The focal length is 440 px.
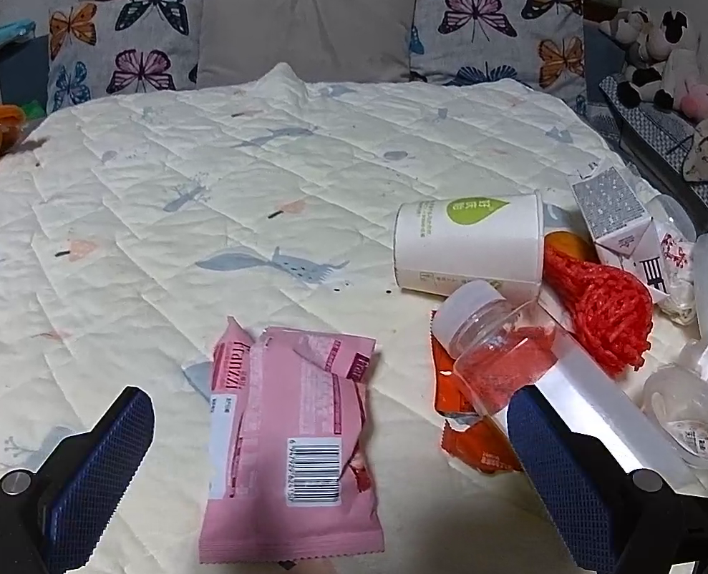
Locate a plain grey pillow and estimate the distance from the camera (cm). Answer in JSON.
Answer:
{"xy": [306, 26], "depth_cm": 99.7}

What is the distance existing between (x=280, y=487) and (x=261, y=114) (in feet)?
1.396

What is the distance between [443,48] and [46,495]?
4.021 ft

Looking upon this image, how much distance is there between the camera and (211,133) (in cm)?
44.4

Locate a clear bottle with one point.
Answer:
(499, 352)

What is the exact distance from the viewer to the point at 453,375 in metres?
0.219

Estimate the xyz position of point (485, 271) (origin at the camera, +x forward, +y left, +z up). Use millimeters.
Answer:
(231, -71, 8)

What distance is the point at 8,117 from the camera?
39.5cm

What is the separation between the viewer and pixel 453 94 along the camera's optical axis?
547 millimetres

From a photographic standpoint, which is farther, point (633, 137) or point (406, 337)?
point (633, 137)

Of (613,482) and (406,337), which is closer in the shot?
(613,482)

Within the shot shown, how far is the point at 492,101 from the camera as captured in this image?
541mm

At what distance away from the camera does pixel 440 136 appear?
1.466 feet

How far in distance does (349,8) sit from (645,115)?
3.037 feet

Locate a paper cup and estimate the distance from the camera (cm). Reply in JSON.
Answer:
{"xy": [468, 241], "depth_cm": 23.0}

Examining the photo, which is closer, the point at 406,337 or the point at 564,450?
the point at 564,450

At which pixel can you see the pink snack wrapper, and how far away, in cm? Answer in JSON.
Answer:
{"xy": [289, 439], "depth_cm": 17.8}

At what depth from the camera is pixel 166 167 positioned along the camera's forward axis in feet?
1.292

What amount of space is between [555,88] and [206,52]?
0.992 metres

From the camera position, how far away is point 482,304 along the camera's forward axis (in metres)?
0.207

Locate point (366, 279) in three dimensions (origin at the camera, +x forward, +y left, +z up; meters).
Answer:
(0.286, -0.008, 0.005)
